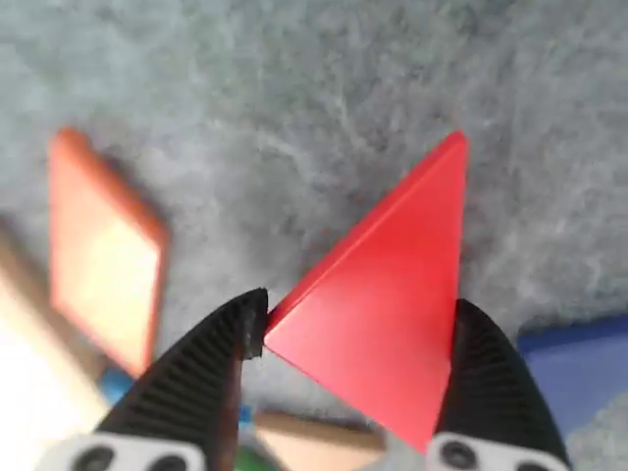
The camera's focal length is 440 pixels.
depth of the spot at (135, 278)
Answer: Maybe 11.7 cm.
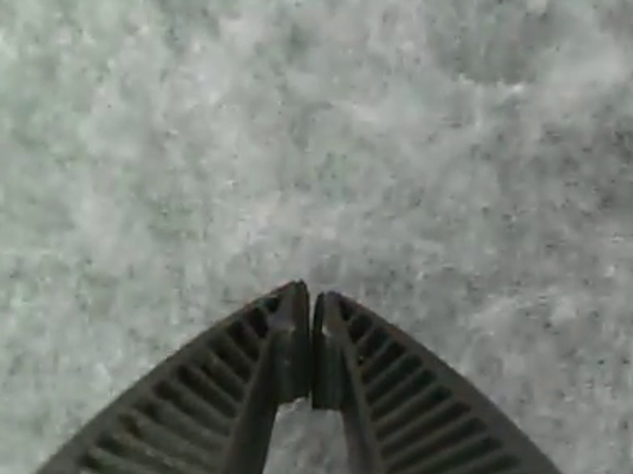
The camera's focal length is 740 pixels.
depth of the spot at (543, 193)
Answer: Maybe 13.9 cm.
